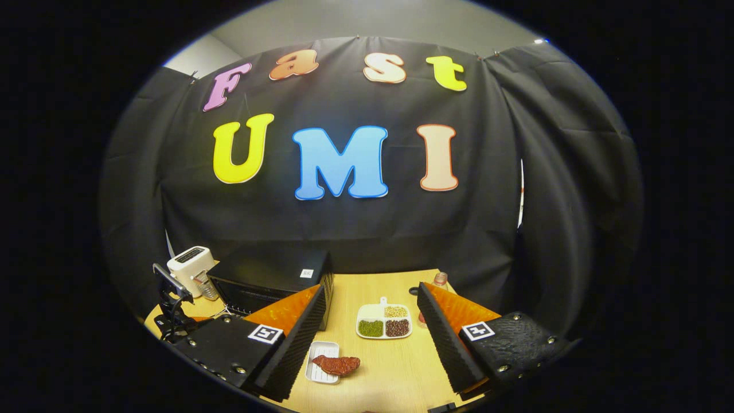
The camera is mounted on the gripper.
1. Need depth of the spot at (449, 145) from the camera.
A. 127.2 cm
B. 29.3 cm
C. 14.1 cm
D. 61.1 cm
D.
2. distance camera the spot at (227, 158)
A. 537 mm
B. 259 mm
A.
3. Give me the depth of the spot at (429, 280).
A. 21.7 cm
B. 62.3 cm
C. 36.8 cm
B.
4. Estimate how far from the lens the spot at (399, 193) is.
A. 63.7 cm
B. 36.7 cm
A.
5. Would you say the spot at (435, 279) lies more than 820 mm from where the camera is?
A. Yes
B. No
B.
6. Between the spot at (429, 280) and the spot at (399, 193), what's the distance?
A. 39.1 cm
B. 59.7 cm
A.
